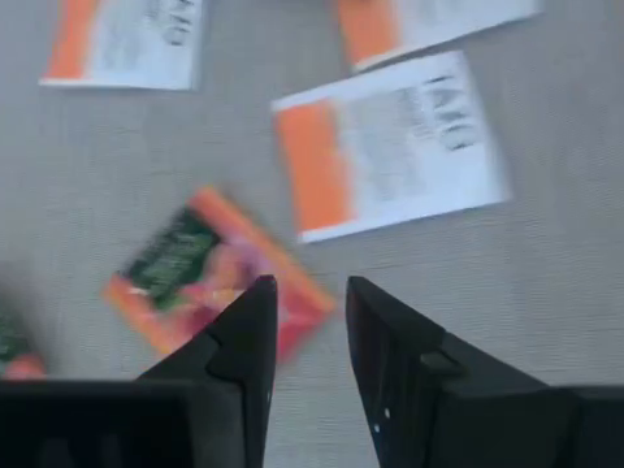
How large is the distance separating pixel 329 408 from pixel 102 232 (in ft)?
0.407

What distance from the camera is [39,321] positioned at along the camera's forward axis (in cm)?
17.9

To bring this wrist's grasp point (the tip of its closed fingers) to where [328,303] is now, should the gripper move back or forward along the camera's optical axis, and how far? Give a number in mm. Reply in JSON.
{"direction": "forward", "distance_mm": 55}

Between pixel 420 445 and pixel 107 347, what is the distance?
148mm

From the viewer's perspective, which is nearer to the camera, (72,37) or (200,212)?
(200,212)

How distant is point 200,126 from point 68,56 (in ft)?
0.296

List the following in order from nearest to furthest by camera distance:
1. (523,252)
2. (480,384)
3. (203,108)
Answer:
1. (480,384)
2. (523,252)
3. (203,108)

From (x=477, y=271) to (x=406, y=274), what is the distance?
1.02 inches

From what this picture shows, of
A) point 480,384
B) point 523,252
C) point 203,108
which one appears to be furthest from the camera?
point 203,108

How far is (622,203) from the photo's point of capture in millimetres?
165

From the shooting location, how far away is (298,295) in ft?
0.547

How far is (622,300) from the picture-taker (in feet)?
0.516

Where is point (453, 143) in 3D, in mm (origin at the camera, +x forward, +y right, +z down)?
(176, 56, -36)

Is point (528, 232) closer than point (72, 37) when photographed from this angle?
Yes

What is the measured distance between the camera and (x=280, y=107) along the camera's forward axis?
189 millimetres

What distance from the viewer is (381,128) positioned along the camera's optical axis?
0.595 feet

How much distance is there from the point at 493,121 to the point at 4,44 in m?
0.254

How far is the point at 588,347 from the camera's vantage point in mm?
155

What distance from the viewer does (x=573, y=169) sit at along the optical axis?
0.169 m

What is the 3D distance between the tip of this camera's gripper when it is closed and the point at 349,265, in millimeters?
62

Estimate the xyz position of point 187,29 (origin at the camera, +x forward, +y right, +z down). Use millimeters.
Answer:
(205, -62, -102)

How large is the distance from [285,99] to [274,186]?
0.135 feet

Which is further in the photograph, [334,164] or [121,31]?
[121,31]

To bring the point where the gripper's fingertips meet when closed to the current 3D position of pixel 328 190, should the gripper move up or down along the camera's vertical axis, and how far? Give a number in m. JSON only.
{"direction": "up", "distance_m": 0.037}

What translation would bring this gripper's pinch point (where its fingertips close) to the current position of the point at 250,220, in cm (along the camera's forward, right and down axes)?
(6.9, -2.7, -2.5)

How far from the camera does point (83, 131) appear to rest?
19.9 cm

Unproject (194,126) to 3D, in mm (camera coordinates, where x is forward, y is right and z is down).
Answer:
(192, -55, -50)
